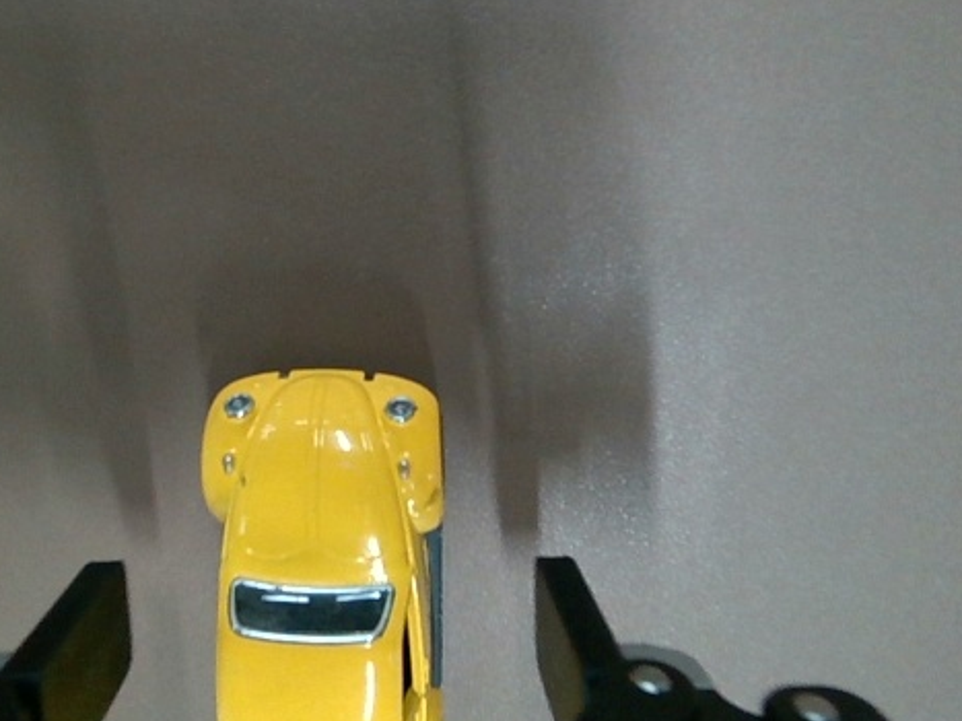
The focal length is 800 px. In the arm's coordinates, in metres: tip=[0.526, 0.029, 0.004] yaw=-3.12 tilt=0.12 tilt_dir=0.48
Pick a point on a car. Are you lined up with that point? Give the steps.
Car: pixel (320, 612)
Spot straight below the gripper: (333, 577)
Gap right in the image ≈ 0.003 m
Gap up in the image ≈ 0.014 m, ignoring height (the point only appears below the landing spot because of the viewpoint)
Image right, in the arm's axes = (cos(yaw), sin(yaw)) = (cos(-3.12), sin(-3.12)) = (-1.000, -0.022)
Image up, in the arm's axes = (-sin(yaw), cos(yaw)) = (0.022, -1.000)
Move = gap right * image right + gap up * image up = 0.003 * (-1.000, -0.022) + 0.014 * (0.022, -1.000) = (-0.003, -0.014) m
Target = tip + move = (0.526, 0.029) + (-0.003, -0.014) = (0.523, 0.015) m
Distance to move = sqrt((-0.003)^2 + (-0.014)^2) = 0.014 m
Lined up (within 0.02 m)? 0.014 < 0.02, so yes
